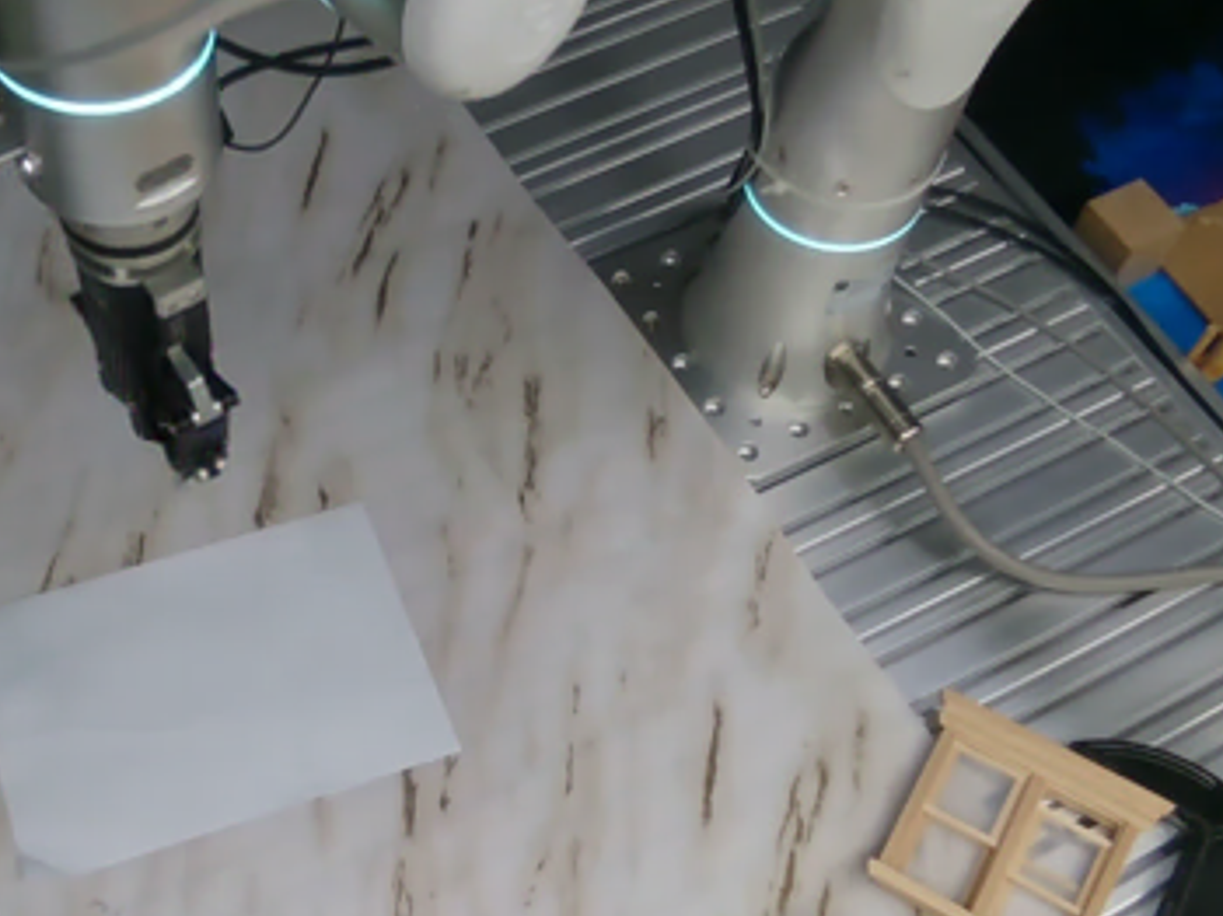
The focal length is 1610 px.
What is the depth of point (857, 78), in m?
0.956
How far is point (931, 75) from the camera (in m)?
0.939
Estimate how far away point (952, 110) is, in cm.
98.5
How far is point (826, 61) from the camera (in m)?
0.967
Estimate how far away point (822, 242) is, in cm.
107.3
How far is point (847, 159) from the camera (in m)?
1.007
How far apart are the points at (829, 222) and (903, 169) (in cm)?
5.9
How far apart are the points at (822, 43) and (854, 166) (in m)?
0.081
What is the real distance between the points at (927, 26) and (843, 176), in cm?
13.6
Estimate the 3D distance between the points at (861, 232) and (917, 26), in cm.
18.5
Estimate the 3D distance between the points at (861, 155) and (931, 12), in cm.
12.6
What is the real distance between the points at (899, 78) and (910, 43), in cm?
3.4
